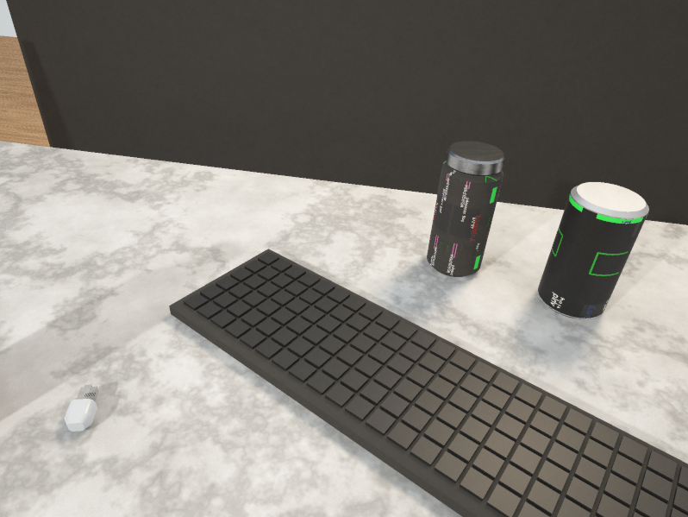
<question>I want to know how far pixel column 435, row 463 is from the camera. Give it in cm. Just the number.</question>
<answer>33.8</answer>
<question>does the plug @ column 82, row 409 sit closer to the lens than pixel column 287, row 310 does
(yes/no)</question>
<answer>yes</answer>
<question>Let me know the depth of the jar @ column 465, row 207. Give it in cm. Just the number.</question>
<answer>48.8</answer>
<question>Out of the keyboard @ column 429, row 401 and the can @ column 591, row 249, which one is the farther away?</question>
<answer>can</answer>
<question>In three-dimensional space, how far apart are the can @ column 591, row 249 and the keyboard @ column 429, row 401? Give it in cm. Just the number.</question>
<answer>20.8</answer>
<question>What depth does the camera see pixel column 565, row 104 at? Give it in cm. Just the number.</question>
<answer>78.1</answer>
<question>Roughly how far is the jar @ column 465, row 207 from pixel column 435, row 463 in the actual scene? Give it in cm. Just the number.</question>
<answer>24.8</answer>
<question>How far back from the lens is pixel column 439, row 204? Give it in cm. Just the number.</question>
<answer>51.0</answer>
